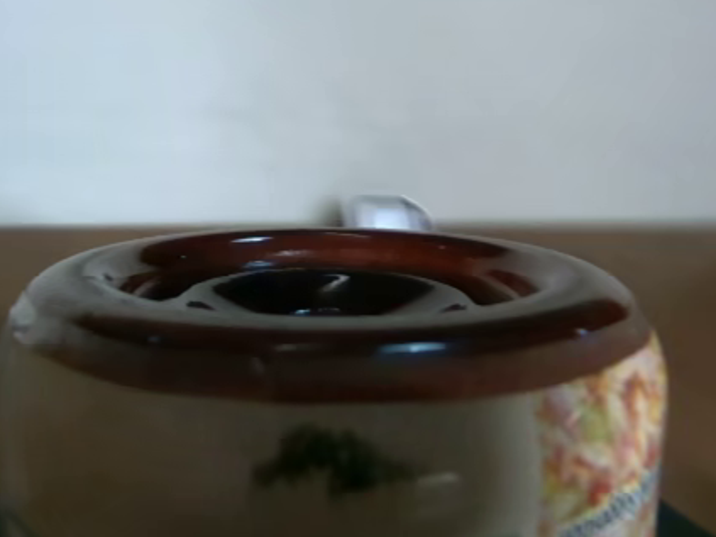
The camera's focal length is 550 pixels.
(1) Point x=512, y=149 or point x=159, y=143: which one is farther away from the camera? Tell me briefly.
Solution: It's point x=512, y=149.
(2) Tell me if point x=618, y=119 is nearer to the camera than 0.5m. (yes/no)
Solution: no
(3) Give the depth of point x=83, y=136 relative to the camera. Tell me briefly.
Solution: Depth: 0.48m.
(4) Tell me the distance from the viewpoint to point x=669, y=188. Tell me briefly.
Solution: Point x=669, y=188 sits about 0.82m away.
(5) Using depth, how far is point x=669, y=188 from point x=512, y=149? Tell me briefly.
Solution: It comes to 0.31m.
